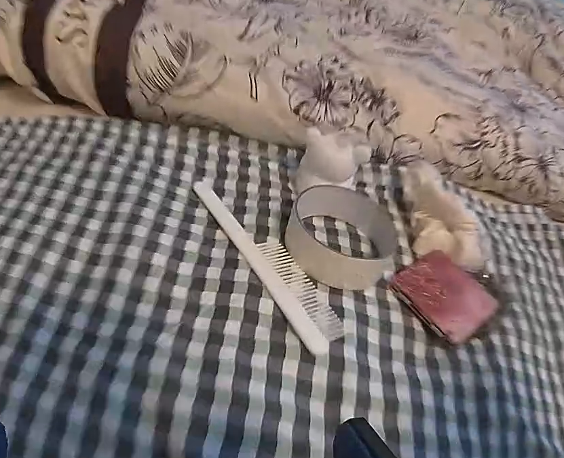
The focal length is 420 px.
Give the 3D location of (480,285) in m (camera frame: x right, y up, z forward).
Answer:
(0.162, -0.037, 0.308)

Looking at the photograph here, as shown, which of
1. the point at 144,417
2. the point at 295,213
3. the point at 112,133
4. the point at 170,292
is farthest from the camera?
the point at 112,133

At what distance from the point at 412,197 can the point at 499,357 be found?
0.152m

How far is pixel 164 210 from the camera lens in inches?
12.02

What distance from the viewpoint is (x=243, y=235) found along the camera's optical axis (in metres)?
0.303

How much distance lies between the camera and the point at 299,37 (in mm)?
430

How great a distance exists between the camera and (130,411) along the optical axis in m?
0.189

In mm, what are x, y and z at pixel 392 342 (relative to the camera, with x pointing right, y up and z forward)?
(76, -72, 267)

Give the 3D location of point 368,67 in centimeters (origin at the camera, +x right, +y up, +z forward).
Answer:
(9.6, 16.7, 40.7)

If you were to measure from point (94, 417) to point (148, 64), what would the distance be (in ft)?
0.999

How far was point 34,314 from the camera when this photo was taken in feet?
0.708

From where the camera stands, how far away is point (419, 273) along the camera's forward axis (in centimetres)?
30.7

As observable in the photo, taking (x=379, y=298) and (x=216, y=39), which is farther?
(x=216, y=39)

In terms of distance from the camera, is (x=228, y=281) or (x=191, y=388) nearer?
(x=191, y=388)

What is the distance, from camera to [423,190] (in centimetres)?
34.8

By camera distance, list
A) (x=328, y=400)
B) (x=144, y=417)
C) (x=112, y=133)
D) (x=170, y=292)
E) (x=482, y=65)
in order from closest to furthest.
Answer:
(x=144, y=417) → (x=328, y=400) → (x=170, y=292) → (x=112, y=133) → (x=482, y=65)

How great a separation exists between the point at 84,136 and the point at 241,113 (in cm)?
14.6

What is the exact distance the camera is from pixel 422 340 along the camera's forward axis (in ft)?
0.901

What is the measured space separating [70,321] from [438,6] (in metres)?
0.643

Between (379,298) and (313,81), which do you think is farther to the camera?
(313,81)

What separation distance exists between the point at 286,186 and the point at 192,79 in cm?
12.8

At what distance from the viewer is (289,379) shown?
22.7 centimetres

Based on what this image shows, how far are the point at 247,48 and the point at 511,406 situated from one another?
378mm
